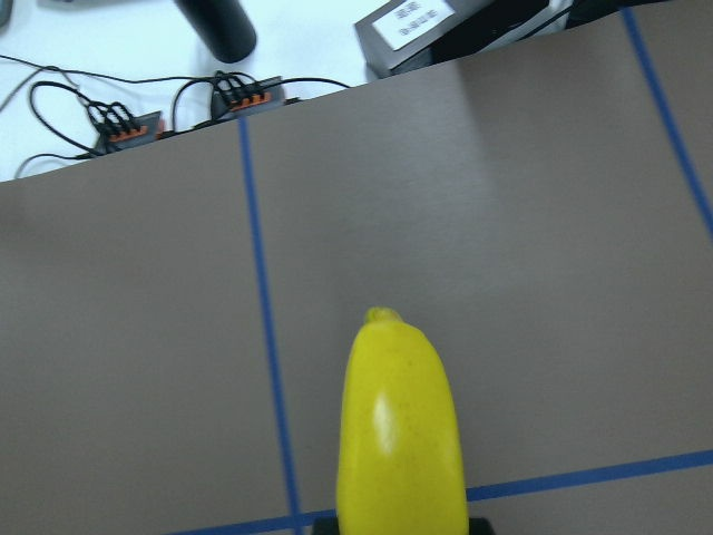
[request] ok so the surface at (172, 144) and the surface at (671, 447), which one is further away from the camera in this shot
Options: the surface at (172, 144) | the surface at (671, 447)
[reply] the surface at (172, 144)
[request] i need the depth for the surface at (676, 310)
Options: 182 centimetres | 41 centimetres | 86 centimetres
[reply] 41 centimetres
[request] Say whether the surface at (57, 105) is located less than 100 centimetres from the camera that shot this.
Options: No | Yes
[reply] Yes
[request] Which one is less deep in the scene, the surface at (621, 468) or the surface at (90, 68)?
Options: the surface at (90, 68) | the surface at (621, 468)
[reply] the surface at (621, 468)
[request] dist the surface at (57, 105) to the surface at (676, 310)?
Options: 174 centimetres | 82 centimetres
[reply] 82 centimetres
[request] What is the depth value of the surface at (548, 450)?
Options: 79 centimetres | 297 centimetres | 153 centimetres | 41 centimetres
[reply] 41 centimetres
